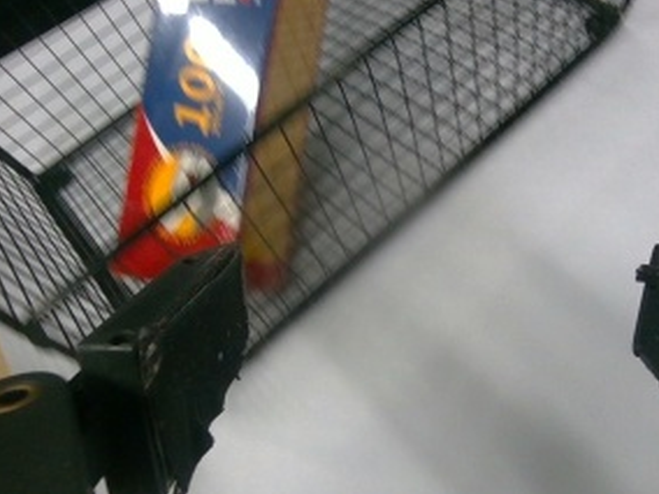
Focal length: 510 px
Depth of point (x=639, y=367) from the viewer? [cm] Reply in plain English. The depth of point (x=639, y=367) is 19cm.
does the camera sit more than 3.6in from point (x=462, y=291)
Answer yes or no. Yes.
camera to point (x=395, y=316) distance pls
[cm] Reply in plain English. Point (x=395, y=316) has a depth from the camera of 23cm.
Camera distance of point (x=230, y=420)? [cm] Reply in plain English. The range from the camera to point (x=230, y=420) is 23cm.
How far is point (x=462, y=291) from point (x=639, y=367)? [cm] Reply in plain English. As the crow flies, point (x=462, y=291) to point (x=639, y=367) is 8cm.
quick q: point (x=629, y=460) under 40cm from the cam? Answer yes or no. Yes.
